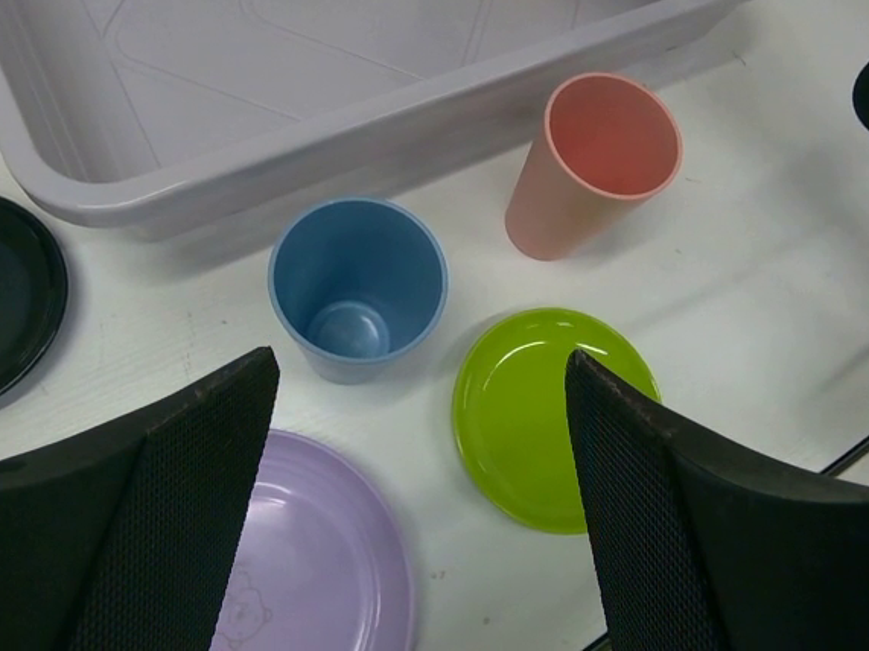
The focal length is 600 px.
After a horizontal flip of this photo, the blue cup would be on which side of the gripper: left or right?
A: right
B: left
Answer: A
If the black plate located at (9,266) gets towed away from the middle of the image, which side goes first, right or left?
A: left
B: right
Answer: A
